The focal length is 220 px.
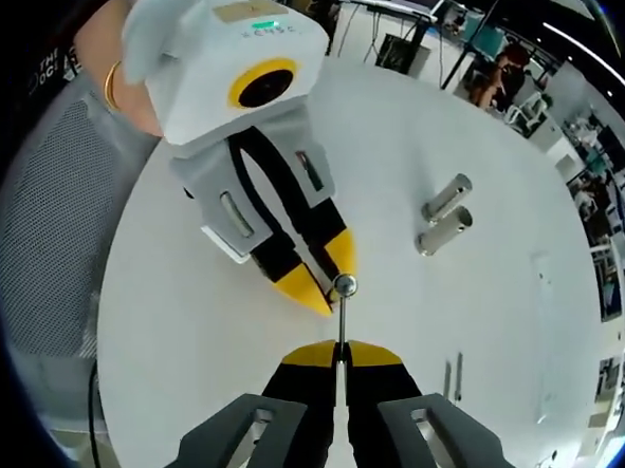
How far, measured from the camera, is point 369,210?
0.706ft

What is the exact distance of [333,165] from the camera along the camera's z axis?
0.235 meters

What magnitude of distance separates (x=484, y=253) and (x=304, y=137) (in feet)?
0.808

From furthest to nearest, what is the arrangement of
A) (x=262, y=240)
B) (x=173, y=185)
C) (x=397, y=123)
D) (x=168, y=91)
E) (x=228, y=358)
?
(x=397, y=123) > (x=173, y=185) > (x=228, y=358) > (x=262, y=240) > (x=168, y=91)

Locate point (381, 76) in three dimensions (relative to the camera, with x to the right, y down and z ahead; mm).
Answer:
(135, -333, 370)

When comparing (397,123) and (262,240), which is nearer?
(262,240)

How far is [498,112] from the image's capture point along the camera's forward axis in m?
1.308

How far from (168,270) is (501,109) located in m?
2.458

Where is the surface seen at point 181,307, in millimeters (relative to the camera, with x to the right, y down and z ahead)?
(-109, 59, 155)

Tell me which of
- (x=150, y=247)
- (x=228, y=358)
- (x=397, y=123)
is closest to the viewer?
(x=228, y=358)

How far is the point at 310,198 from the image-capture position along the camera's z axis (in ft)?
0.420

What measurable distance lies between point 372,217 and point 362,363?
0.156m

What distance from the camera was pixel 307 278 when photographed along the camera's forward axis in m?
0.125

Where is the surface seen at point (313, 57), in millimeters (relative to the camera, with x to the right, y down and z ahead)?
(-1, -65, 64)

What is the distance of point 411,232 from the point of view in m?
0.211

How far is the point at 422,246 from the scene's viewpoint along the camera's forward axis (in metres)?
0.199

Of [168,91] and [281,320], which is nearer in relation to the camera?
[168,91]

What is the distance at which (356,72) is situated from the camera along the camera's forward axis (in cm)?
36.1

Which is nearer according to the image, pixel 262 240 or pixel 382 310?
pixel 262 240

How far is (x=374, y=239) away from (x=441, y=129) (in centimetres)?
27.2

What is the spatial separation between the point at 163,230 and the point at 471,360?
33.1 centimetres

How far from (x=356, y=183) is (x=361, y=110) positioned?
14.9 centimetres

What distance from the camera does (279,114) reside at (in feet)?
0.367
